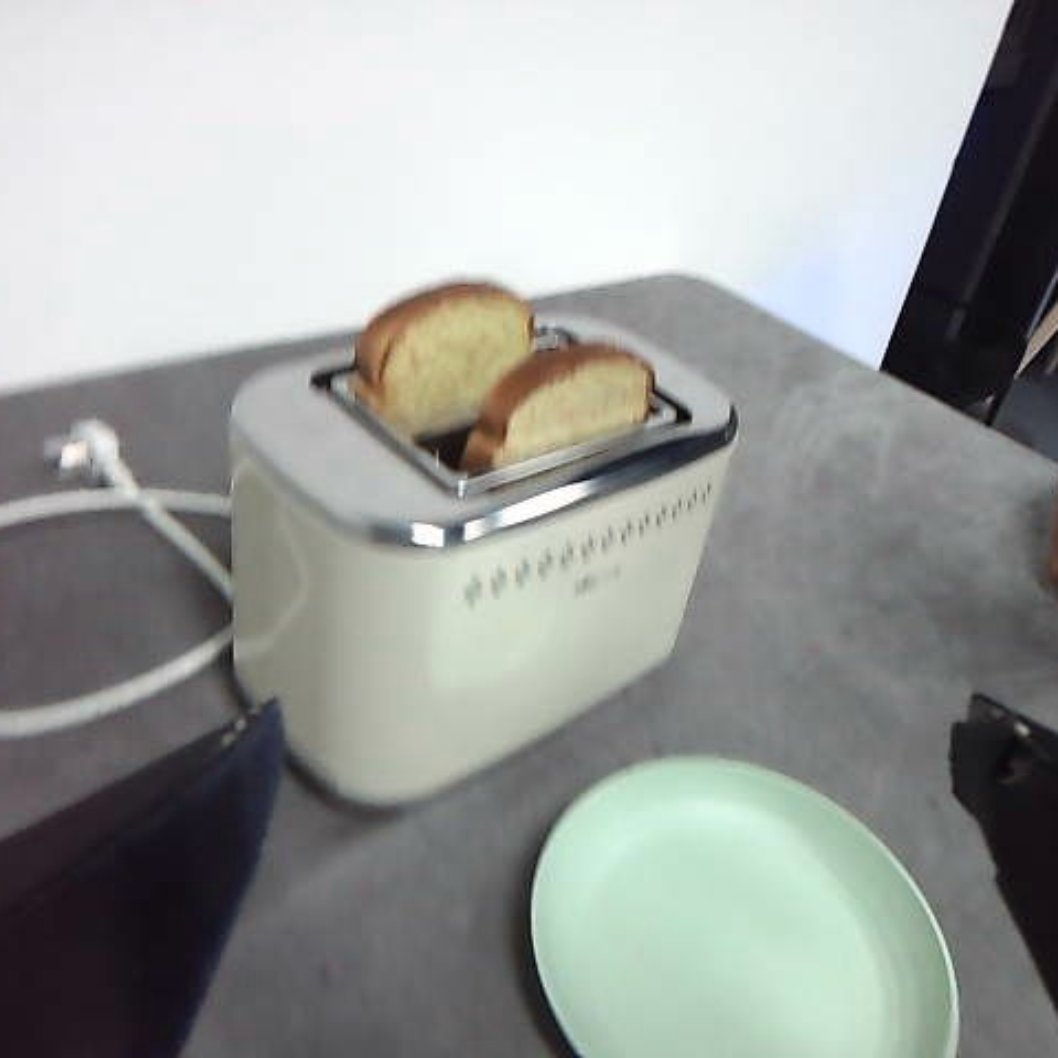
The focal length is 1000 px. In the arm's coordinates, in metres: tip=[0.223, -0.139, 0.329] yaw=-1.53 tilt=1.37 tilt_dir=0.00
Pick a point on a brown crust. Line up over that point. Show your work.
Brown crust: at (552, 364)
Going straight down, the gripper lands: below the image
Error right in the image ≈ -0.018 m
Error up in the image ≈ 0.317 m
Image right, in the arm's axes = (cos(yaw), sin(yaw)) = (cos(-1.53), sin(-1.53)) = (0.041, -0.999)
Image up, in the arm's axes = (-sin(yaw), cos(yaw)) = (0.999, 0.041)
Move = error right × image right + error up × image up = -0.018 × (0.041, -0.999) + 0.317 × (0.999, 0.041) = (0.316, 0.031) m
Target = tip + move = (0.223, -0.139) + (0.316, 0.031) = (0.539, -0.108) m
Distance to move = √(0.316² + 0.031²) = 0.318 m
Lined up before the move (within 0.02 m)? 0.318 ≥ 0.02, so no
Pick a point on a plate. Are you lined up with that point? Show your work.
Plate: at (719, 915)
Going straight down, the gripper lands: below the image
Error right in the image ≈ 0.102 m
Error up in the image ≈ 0.214 m
Image right, in the arm's axes = (cos(yaw), sin(yaw)) = (cos(-1.53), sin(-1.53)) = (0.041, -0.999)
Image up, in the arm's axes = (-sin(yaw), cos(yaw)) = (0.999, 0.041)
Move = error right × image right + error up × image up = 0.102 × (0.041, -0.999) + 0.214 × (0.999, 0.041) = (0.218, -0.093) m
Target = tip + move = (0.223, -0.139) + (0.218, -0.093) = (0.441, -0.232) m
Distance to move = √(0.218² + (-0.093)²) = 0.237 m
Lined up (within 0.02 m)? 0.237 ≥ 0.02, so no
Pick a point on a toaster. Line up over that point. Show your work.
Toaster: at (435, 611)
Going straight down, the gripper lands: below the image
Error right in the image ≈ -0.051 m
Error up in the image ≈ 0.244 m
Image right, in the arm's axes = (cos(yaw), sin(yaw)) = (cos(-1.53), sin(-1.53)) = (0.041, -0.999)
Image up, in the arm's axes = (-sin(yaw), cos(yaw)) = (0.999, 0.041)
Move = error right × image right + error up × image up = -0.051 × (0.041, -0.999) + 0.244 × (0.999, 0.041) = (0.242, 0.061) m
Target = tip + move = (0.223, -0.139) + (0.242, 0.061) = (0.465, -0.078) m
Distance to move = √(0.242² + 0.061²) = 0.250 m
Lined up before the move (within 0.02 m)? 0.250 ≥ 0.02, so no
